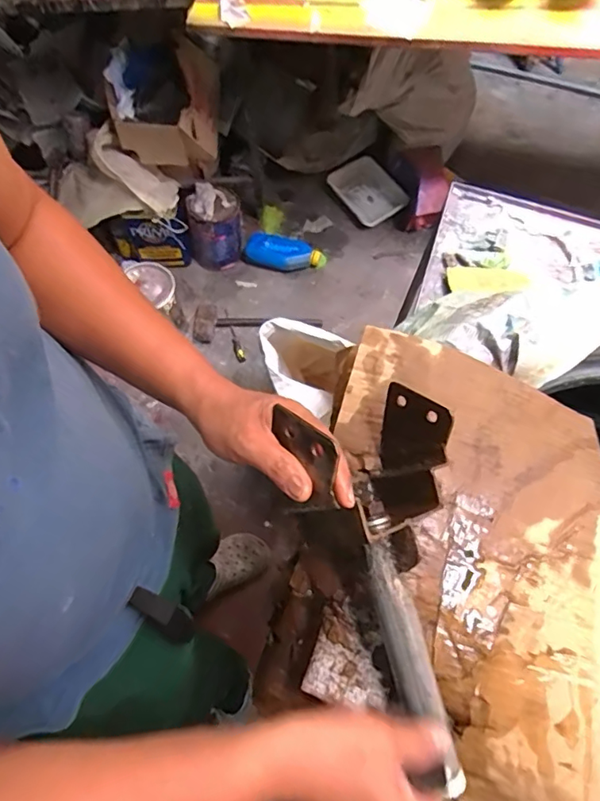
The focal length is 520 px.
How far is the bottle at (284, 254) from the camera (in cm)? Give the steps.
Opposite edges: (243, 247), (326, 261)
Real span ≈ 28.2 cm
Span in pixels = √((326 − 243)² + (261 − 247)²) = 84 px
Distance from the camera = focal length × real span / span in pixels = 520 × 28.2 / 84 = 174.6 cm
